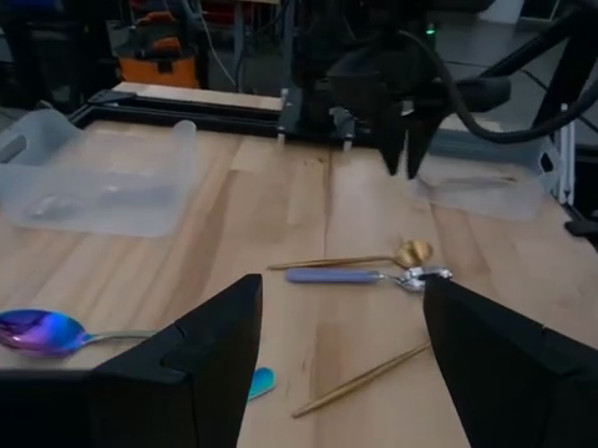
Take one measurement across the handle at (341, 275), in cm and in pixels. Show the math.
Physical size ≈ 9.9 cm
Opposite edges: (285, 274), (381, 276)
Size in pixels = √((381 − 285)² + (276 − 274)²) = 96 px
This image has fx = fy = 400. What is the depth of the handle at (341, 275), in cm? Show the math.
Distance from the camera = focal length × physical size ÷ size in pixels = 400 × 9.9 ÷ 96 = 41.2 cm
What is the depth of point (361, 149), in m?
0.66
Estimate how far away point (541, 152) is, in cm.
56.8
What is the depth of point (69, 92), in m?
2.58
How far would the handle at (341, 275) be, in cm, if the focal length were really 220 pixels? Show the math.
Distance from the camera = focal length × physical size ÷ size in pixels = 220 × 9.9 ÷ 96 = 22.7 cm
